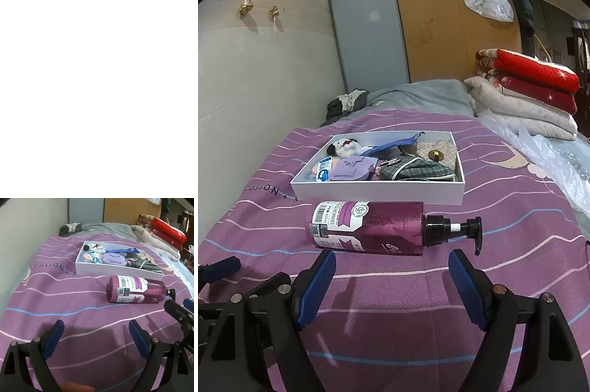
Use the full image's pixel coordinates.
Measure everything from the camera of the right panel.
<question>Give me the direct distance from the plush toy near (345, 146) to the purple pump bottle near (370, 227). No need to be exact. Use a full sentence.</question>
<answer>The plush toy near (345, 146) and the purple pump bottle near (370, 227) sit about 23 centimeters from each other.</answer>
<question>Measure the plaid cloth bag near (417, 172) to the purple striped sheet near (388, 287), straight line. No need to be exact. Use a full sentence.</question>
<answer>The distance of the plaid cloth bag near (417, 172) from the purple striped sheet near (388, 287) is about 15 centimeters.</answer>
<question>From the camera's point of view, is the lilac pouch near (353, 170) or the plush toy near (345, 146) farther away? Use a full sentence.</question>
<answer>Of the pair the plush toy near (345, 146) and the lilac pouch near (353, 170), the one farther out is the plush toy.</answer>
<question>By how much does the camera's distance to the white box near (378, 188) exceed its distance to the purple striped sheet near (388, 287)? No need to be exact. Use a full sentence.</question>
<answer>The additional distance from the camera to the white box near (378, 188), beyond the purple striped sheet near (388, 287), is 10 centimeters.</answer>
